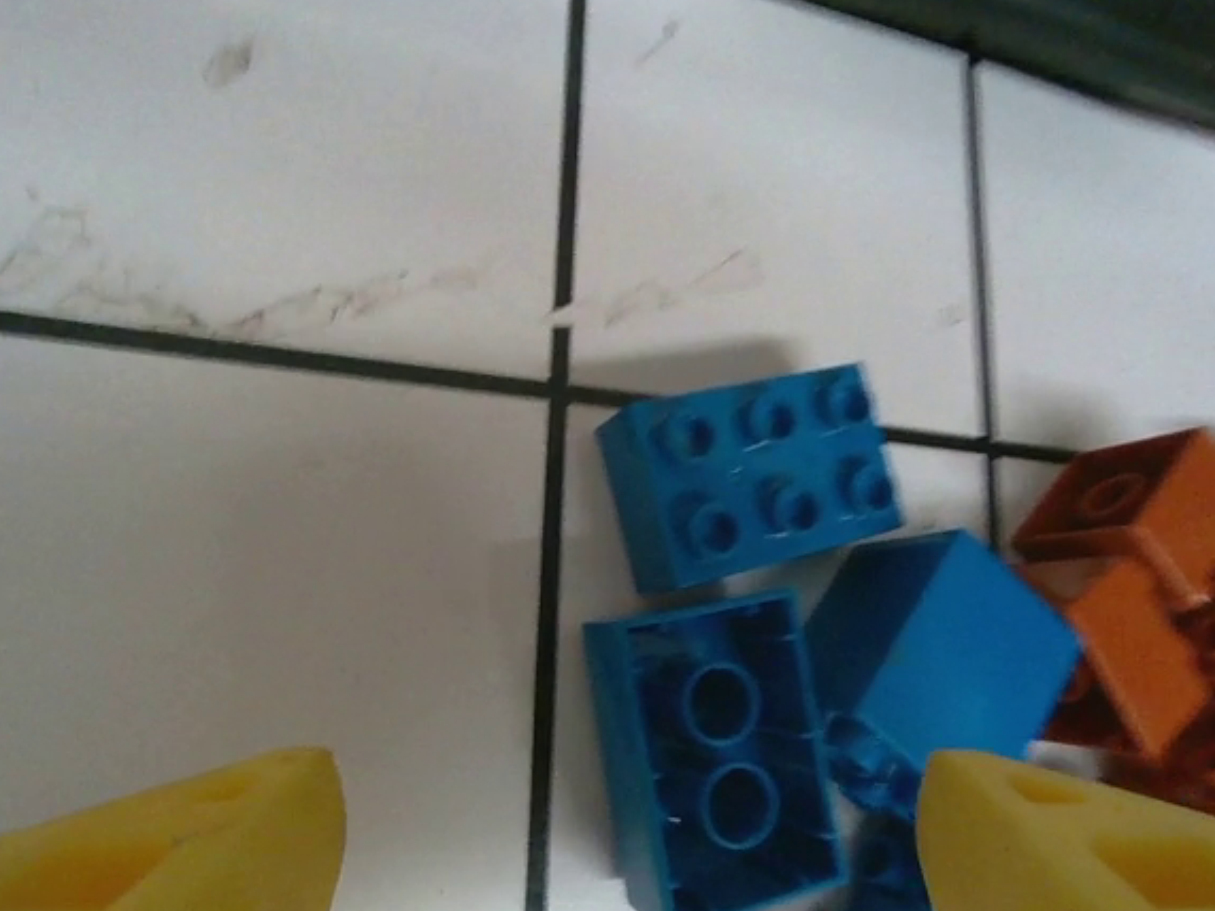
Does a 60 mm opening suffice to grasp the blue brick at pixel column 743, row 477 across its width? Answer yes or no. yes
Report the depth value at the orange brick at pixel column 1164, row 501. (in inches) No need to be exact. 6
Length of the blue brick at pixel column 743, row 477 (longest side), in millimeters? 50
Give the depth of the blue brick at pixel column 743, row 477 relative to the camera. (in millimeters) 143
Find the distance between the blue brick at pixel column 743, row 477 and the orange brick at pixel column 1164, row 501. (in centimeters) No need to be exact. 9
